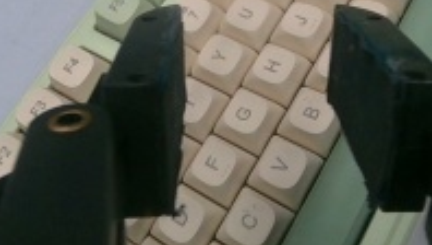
depth of the surface at [51, 204] = 6.2 cm.
the surface at [424, 71] distance from lens = 8.1 cm.
the surface at [407, 128] camera distance = 8.2 cm.
3D distance between the surface at [424, 71] and the surface at [118, 108] = 5.3 cm.
depth to the surface at [57, 193] = 6.4 cm.
lens-to-surface at [118, 108] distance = 8.2 cm.
